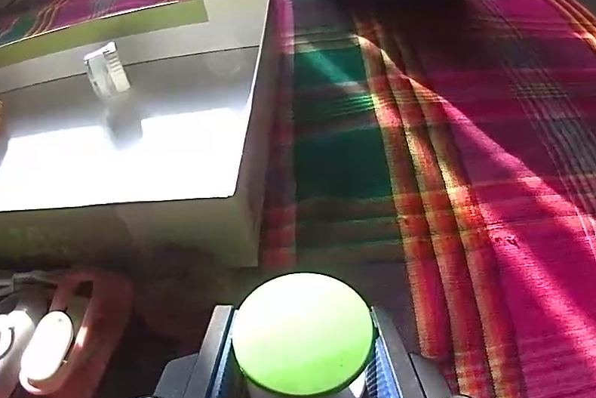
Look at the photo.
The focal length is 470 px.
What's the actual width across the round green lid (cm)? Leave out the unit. 3.3
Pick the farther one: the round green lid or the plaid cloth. plaid cloth
